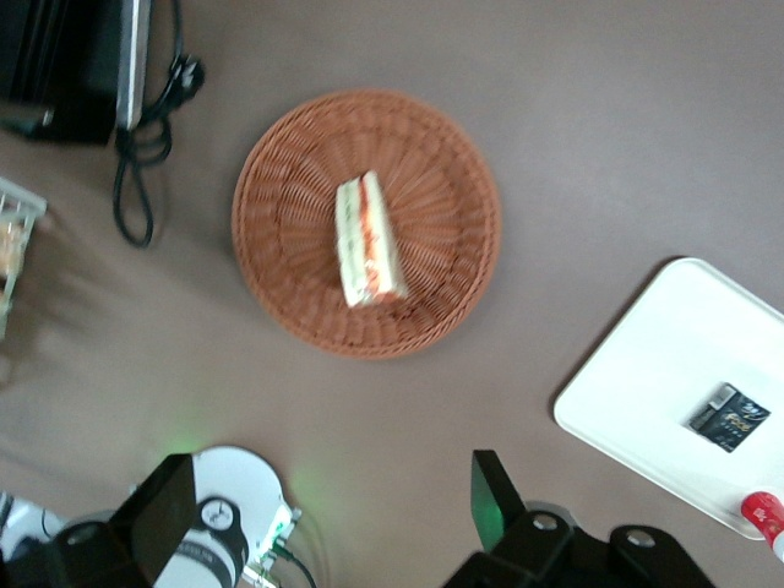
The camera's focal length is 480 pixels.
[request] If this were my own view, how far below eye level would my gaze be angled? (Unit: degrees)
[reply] 74
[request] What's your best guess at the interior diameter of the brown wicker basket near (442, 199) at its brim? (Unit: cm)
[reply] 27.6
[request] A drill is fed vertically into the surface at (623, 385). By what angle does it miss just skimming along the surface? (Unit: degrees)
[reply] 90
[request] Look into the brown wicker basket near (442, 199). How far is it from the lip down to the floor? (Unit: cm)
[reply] 4.4
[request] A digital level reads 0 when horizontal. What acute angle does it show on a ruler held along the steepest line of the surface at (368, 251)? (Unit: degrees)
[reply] 42
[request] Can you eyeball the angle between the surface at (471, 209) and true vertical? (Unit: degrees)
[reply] 32
